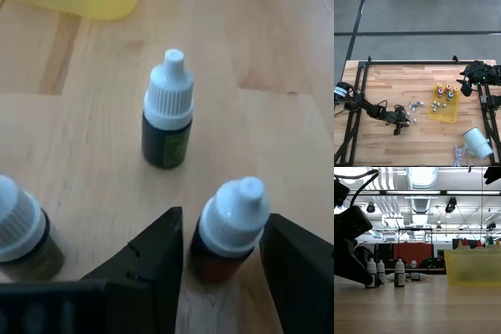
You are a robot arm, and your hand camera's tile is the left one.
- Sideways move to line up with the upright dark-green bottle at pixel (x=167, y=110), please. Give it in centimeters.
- 2.0 centimeters to the left
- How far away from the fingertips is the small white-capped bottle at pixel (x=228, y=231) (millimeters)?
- 34 millimeters
